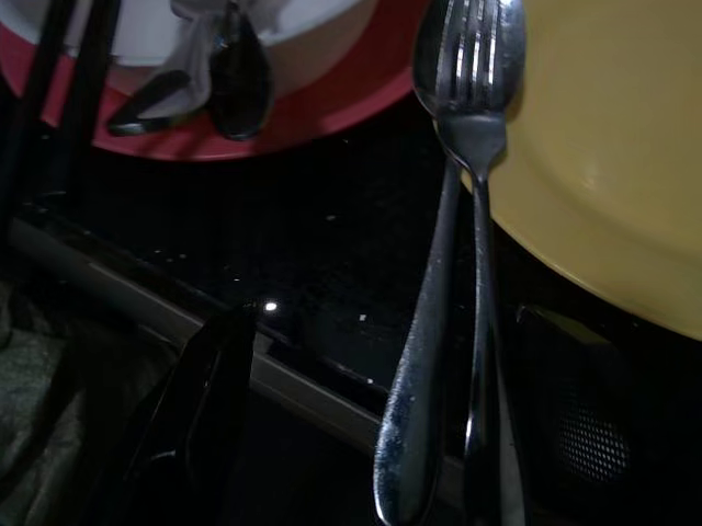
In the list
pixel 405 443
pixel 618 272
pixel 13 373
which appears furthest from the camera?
pixel 13 373

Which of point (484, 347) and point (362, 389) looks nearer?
point (484, 347)

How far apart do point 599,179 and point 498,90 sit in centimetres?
4.6

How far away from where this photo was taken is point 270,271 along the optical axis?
154 mm

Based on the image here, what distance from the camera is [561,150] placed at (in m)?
0.152

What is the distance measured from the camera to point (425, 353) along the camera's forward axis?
104mm

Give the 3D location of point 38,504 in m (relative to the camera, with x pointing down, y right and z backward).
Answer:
(0.164, -0.204, -0.288)

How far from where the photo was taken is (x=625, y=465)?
65 millimetres

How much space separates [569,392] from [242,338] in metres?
0.064

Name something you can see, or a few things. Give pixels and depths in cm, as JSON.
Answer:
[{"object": "spoon", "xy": [422, 374], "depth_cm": 10.0}, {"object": "fork", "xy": [483, 110], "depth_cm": 14.0}]

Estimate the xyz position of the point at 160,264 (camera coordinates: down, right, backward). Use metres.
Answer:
(0.004, -0.070, -0.161)

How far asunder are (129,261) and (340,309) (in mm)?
82

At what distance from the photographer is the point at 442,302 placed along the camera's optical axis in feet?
0.378

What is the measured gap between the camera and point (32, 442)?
0.294 meters

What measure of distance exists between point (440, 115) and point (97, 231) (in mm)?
133

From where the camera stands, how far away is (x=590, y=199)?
0.144 m

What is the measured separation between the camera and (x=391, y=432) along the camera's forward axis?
94 mm

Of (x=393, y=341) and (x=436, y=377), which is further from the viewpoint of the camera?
(x=393, y=341)
